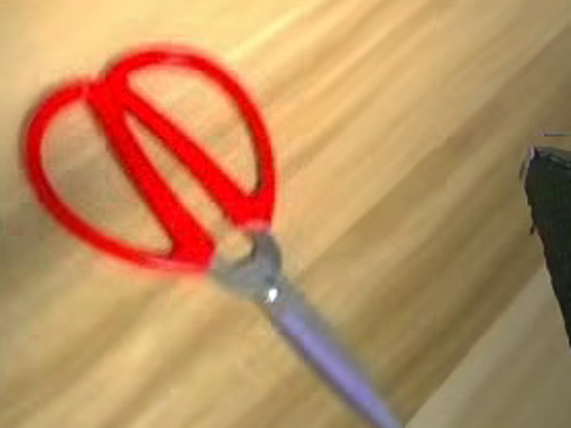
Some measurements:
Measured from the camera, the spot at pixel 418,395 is 10.6 in away.
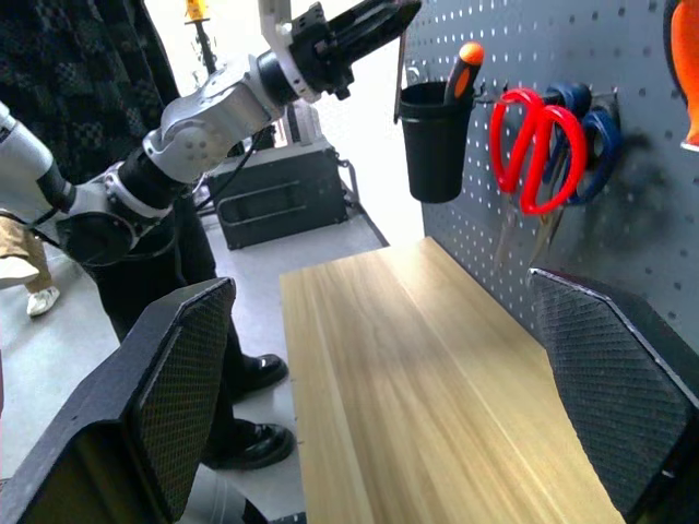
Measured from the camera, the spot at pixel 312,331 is 23.3 in away.
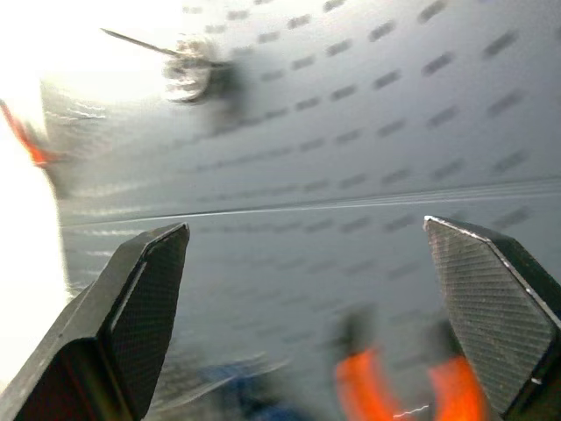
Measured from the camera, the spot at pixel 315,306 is 10.1 in away.
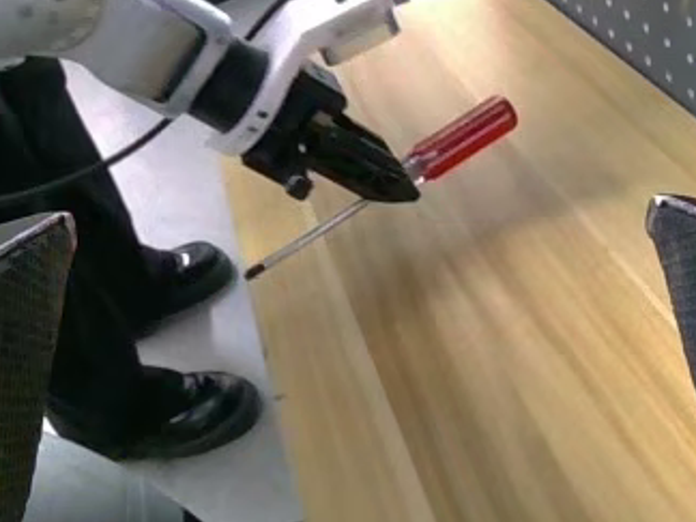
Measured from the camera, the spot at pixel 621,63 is 23.1 in away.
